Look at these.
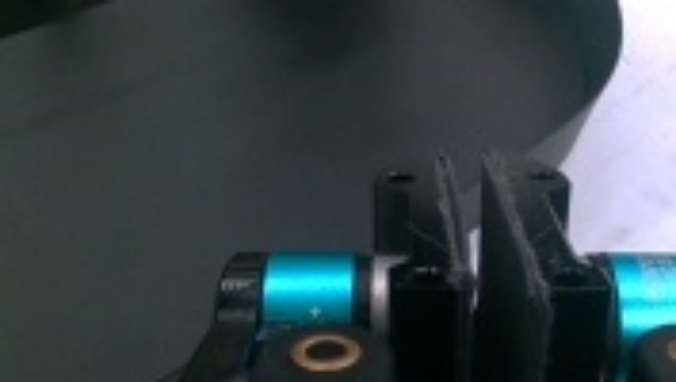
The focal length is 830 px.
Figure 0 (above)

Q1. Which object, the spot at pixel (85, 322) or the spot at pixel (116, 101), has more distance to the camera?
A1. The spot at pixel (116, 101) is more distant.

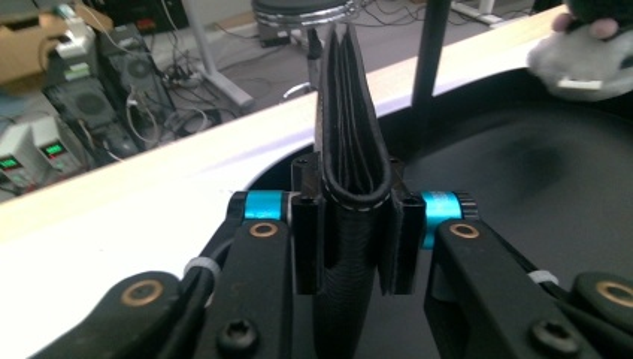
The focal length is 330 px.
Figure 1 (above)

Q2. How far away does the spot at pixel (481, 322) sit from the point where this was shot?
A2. About 53 millimetres from the camera.

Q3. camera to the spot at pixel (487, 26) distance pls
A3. Maybe 1908 millimetres.

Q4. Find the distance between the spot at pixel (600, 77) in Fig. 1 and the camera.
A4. It's 175 millimetres away.

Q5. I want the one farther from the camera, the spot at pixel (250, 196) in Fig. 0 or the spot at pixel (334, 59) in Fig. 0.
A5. The farther one is the spot at pixel (334, 59) in Fig. 0.

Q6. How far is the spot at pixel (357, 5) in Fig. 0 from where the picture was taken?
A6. Maybe 289 millimetres.

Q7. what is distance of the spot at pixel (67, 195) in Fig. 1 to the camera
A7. Maybe 244 millimetres.

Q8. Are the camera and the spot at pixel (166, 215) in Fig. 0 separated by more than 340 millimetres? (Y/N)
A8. N

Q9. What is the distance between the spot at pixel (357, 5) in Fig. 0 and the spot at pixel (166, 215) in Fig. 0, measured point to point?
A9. I get 108 millimetres.

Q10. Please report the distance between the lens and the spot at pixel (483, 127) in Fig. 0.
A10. Approximately 260 millimetres.

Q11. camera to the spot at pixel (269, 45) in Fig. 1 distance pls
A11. Somewhere near 1907 millimetres.

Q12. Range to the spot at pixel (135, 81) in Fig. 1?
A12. It's about 1276 millimetres away.

